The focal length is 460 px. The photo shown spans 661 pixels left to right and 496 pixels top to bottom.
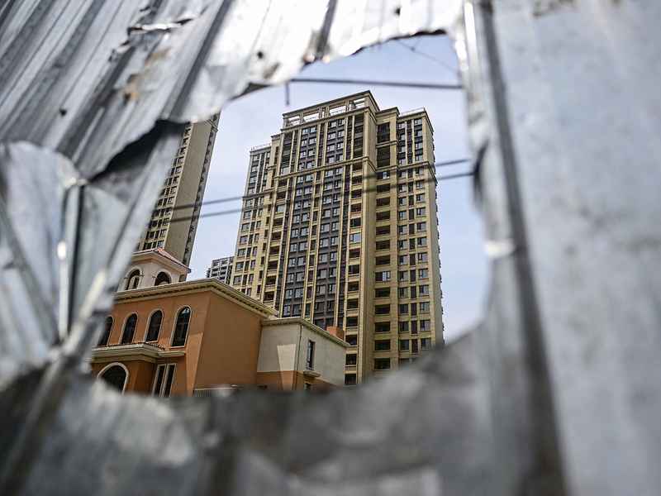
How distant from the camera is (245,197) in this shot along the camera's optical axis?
3683 mm

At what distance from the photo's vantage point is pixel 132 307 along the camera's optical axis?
1806 centimetres

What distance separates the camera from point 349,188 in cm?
4622

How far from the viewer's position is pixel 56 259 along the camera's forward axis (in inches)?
80.8

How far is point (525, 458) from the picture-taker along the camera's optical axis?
1146 millimetres

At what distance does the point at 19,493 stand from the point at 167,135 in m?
1.70

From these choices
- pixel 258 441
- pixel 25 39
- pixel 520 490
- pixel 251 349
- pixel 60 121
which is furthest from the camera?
pixel 251 349

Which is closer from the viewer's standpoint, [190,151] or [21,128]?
[21,128]

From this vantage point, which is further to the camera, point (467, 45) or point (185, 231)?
point (185, 231)

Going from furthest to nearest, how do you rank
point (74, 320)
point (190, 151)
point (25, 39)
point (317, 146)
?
point (317, 146)
point (190, 151)
point (25, 39)
point (74, 320)

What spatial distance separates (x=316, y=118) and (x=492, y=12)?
5319 cm

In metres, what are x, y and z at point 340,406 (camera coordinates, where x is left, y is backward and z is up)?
(-0.03, -1.53, -0.53)

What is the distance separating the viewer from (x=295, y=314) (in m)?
42.7

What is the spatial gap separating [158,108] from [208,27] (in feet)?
2.36

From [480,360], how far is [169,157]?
6.07 feet

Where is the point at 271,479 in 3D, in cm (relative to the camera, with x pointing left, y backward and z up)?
(18, -144, -72)

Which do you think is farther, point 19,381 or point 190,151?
point 190,151

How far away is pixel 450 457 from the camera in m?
1.30

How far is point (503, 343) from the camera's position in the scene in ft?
4.37

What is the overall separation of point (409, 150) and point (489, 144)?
47.9 metres

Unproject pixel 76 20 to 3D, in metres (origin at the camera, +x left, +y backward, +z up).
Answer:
(1.77, -3.21, 1.58)

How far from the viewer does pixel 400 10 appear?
2458mm

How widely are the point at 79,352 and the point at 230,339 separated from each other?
52.4 feet
